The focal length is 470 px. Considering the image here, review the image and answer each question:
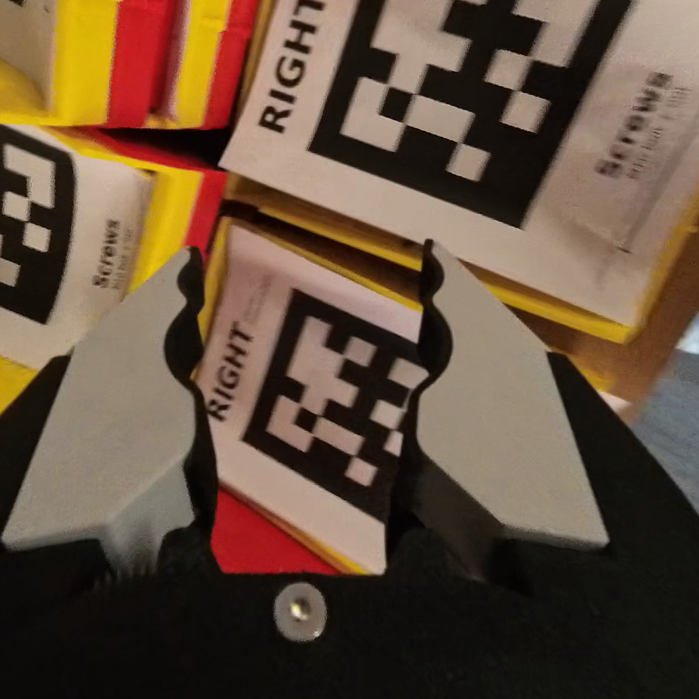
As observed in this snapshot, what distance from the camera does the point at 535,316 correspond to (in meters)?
0.354

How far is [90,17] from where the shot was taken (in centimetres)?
19.6

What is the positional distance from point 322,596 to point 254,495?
363 mm

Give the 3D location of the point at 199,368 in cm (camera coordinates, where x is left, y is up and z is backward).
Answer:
(13.5, -1.5, -41.1)

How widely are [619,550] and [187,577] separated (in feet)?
0.176

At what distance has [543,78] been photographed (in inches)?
10.32

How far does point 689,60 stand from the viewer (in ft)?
0.798

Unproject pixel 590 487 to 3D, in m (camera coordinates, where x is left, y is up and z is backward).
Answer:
(-0.034, -0.019, -0.072)

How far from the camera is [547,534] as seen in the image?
0.219 feet

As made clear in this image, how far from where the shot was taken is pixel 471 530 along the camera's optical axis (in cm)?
7.1

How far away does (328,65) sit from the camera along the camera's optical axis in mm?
289

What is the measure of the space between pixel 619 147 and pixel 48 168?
374 millimetres

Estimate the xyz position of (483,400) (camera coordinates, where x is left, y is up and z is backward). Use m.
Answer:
(-0.023, -0.008, -0.084)

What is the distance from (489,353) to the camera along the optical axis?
0.093 meters

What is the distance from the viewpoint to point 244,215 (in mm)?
362

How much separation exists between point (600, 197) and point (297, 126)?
0.196 m
